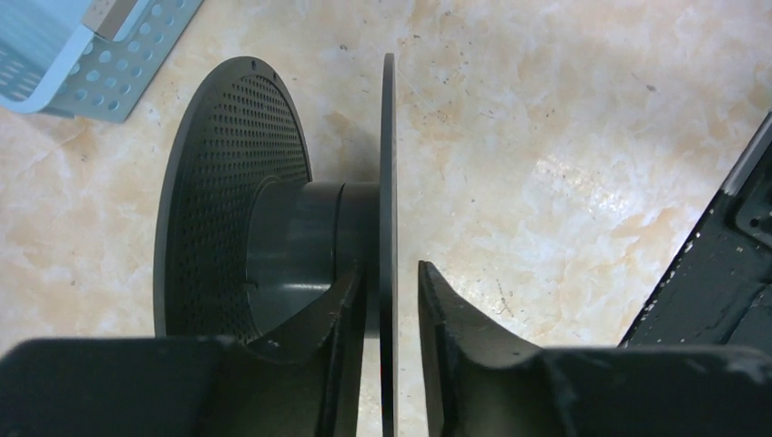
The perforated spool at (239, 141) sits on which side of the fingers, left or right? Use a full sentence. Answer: To line up with the perforated spool at (239, 141), the gripper must shift left.
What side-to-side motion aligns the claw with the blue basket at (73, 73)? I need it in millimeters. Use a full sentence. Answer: The sideways correction needed to align the end effector with the blue basket at (73, 73) is 185 millimeters left.
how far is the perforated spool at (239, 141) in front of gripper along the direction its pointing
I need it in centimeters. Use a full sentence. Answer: The approach depth from the fingertips to the perforated spool at (239, 141) is about 4.6 centimeters.
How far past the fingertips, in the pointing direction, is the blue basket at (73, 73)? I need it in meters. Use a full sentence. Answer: To be level with the blue basket at (73, 73), the gripper must still advance 0.128 meters.
